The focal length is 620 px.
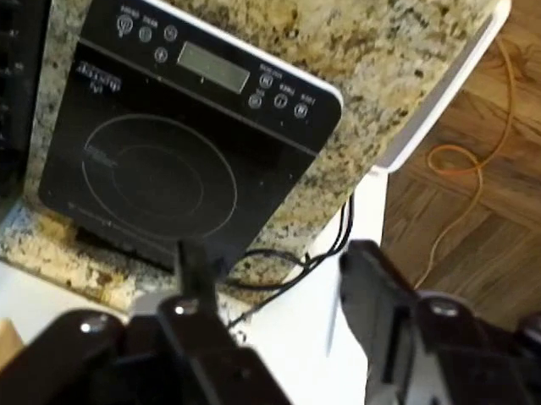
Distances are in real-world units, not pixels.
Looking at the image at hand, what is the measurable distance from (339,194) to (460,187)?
1.263m

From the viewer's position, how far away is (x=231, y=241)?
83.2 cm

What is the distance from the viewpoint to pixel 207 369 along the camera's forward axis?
9.7 centimetres

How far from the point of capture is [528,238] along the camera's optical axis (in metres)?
2.092

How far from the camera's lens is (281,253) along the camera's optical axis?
0.921 m

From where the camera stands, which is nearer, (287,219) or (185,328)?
(185,328)

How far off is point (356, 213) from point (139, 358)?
3.899 ft

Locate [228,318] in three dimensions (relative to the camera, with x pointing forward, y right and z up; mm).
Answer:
(979, -68, -184)

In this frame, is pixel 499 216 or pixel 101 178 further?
pixel 499 216

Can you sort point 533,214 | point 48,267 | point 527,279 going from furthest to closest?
point 527,279 → point 533,214 → point 48,267

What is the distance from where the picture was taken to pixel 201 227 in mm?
824

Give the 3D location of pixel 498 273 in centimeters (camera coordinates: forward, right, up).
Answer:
(221.4, 74.3, -24.0)

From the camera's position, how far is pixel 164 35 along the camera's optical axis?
2.157 feet

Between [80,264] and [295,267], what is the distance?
332 mm

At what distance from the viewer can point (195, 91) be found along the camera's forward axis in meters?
0.688

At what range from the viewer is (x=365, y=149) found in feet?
2.541

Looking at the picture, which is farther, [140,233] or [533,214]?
[533,214]

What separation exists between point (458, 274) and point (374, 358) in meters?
2.200

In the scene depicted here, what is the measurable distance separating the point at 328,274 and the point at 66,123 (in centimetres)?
59.2

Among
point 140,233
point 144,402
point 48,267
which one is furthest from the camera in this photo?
point 48,267

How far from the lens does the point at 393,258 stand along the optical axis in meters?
2.254

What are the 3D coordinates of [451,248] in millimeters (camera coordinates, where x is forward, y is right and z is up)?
(2172, 585, -154)

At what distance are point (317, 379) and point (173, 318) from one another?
0.918 metres
